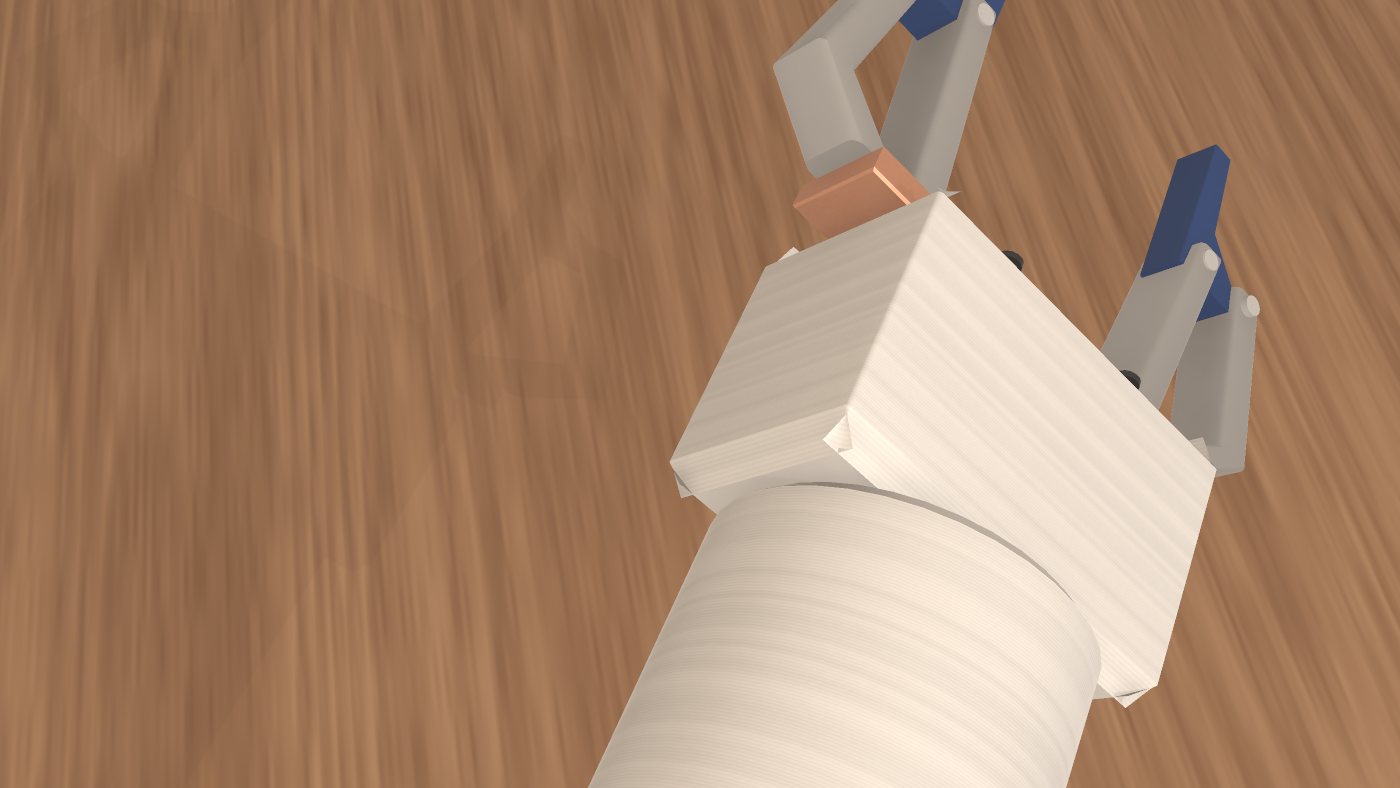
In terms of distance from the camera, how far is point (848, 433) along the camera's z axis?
25.2 centimetres

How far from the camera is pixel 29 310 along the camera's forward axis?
57.9 centimetres

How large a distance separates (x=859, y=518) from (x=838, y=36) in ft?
0.297

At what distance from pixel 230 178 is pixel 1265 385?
0.374 m

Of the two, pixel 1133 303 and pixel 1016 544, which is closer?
pixel 1016 544

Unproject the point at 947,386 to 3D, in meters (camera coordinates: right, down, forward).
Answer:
(0.039, -0.001, 0.265)

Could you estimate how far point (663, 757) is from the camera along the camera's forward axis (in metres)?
0.236

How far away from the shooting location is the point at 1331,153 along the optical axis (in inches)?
24.44

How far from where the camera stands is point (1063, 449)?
27.9 centimetres

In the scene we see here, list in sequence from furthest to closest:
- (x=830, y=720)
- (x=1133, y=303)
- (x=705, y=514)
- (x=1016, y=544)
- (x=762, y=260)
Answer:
(x=762, y=260)
(x=705, y=514)
(x=1133, y=303)
(x=1016, y=544)
(x=830, y=720)

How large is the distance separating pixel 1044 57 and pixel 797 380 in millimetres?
418

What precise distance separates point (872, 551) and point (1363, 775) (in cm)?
30.4

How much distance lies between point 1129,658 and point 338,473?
0.325 m

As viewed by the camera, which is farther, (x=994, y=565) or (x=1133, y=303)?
(x=1133, y=303)

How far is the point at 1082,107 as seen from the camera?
24.94 inches

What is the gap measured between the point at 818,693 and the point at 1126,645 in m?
0.070

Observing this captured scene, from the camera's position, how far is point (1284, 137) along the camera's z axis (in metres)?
0.625

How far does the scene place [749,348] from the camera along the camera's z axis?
0.291 m

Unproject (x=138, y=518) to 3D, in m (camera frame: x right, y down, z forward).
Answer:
(-0.179, 0.040, 0.532)

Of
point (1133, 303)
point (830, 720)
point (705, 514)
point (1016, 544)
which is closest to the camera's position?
point (830, 720)

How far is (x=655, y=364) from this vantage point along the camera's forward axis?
1.858 feet

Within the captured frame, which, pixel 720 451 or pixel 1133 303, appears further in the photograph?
pixel 1133 303

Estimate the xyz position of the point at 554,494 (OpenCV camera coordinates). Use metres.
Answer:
(-0.047, 0.032, 0.538)
